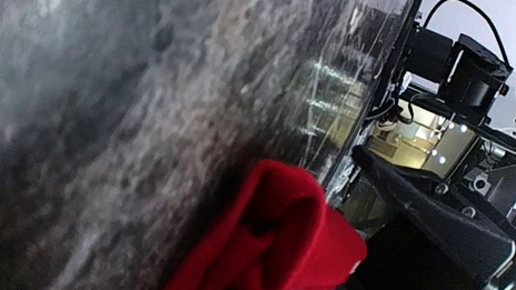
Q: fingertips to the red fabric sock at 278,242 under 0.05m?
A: Yes
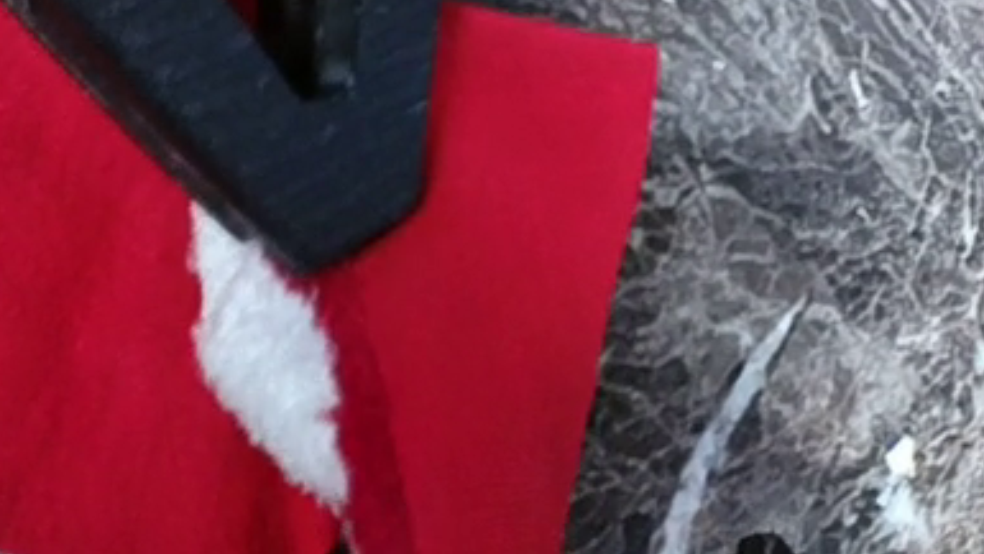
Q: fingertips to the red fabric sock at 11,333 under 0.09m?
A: Yes
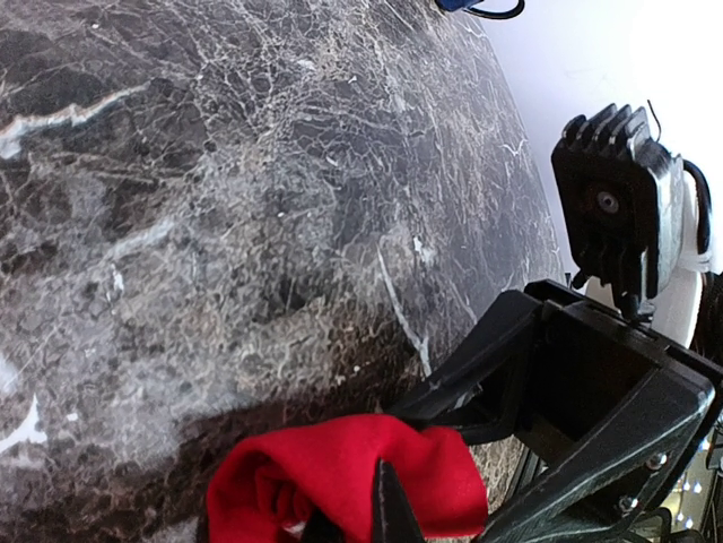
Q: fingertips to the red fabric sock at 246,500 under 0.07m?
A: Yes
